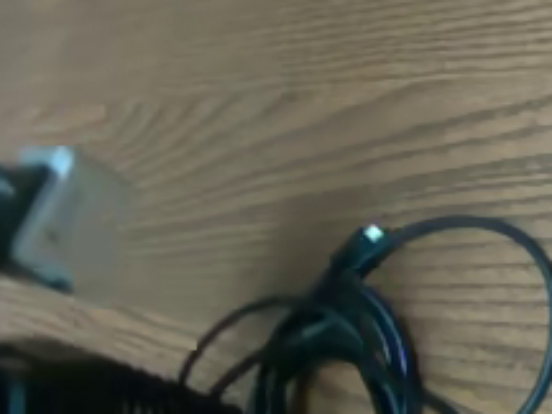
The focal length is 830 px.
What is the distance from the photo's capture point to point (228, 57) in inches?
17.93

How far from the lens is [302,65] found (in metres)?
0.405

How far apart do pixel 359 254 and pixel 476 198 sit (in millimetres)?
62

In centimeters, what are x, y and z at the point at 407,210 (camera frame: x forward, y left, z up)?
(33.5, -5.4, -0.2)

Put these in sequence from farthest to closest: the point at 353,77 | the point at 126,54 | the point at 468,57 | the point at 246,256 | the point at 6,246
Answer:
the point at 126,54
the point at 246,256
the point at 353,77
the point at 468,57
the point at 6,246

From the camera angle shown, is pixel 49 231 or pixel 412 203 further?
pixel 412 203

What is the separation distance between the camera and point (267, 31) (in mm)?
432

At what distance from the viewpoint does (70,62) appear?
60.4 centimetres

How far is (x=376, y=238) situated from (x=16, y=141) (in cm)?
38.6

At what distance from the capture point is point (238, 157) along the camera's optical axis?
43.3 centimetres

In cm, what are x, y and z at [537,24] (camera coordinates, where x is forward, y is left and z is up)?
(30.0, -9.8, 6.9)

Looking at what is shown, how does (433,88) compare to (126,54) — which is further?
(126,54)

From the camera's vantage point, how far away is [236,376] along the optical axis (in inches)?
15.62

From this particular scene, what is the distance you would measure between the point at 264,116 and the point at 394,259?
0.120m

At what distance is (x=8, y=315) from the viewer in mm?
610

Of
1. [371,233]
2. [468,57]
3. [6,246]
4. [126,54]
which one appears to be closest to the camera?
[6,246]

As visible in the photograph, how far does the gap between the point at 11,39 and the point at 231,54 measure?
30.1 centimetres

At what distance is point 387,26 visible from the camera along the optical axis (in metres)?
0.364

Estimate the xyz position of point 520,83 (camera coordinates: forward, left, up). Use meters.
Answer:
(0.302, -0.091, 0.047)

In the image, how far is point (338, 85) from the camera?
0.382 m

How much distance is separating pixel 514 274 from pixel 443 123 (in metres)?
0.072

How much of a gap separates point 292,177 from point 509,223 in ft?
0.421

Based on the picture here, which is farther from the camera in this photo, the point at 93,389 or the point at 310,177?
the point at 310,177
